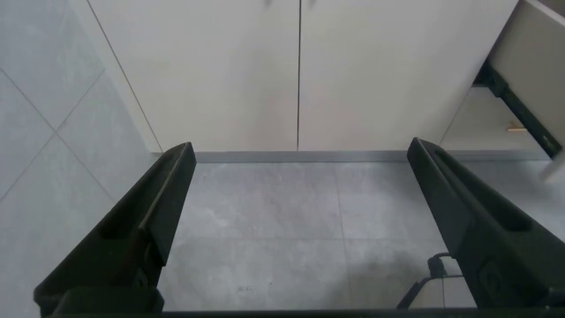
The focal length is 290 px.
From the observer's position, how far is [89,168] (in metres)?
0.61

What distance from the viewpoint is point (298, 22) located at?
1.900 feet

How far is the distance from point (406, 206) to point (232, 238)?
0.55m

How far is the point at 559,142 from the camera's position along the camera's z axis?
499 millimetres

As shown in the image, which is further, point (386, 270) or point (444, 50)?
point (386, 270)

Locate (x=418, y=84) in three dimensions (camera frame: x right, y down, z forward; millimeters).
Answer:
(333, -186, 693)

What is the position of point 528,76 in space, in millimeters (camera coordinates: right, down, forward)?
(490, -167, 561)

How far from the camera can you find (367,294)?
73.7cm

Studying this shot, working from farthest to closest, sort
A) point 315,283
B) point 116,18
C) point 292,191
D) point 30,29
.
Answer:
point 292,191, point 315,283, point 116,18, point 30,29

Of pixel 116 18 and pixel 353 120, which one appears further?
pixel 353 120

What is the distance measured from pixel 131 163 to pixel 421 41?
0.78m

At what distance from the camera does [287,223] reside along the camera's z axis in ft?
2.85

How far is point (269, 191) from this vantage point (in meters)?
0.94

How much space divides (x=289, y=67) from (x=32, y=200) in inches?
21.78

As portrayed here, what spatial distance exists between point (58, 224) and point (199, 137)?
1.339 ft

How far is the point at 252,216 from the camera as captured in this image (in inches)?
34.86

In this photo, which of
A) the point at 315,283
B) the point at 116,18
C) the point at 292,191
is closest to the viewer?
the point at 116,18

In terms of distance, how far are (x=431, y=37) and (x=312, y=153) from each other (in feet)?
1.62

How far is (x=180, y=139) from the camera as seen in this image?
33.24 inches

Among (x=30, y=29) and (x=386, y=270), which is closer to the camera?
(x=30, y=29)

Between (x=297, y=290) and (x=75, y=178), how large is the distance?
1.899ft

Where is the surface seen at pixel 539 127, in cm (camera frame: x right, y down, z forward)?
(49.2, -6.2, 53.7)

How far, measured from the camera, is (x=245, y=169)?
1001 mm
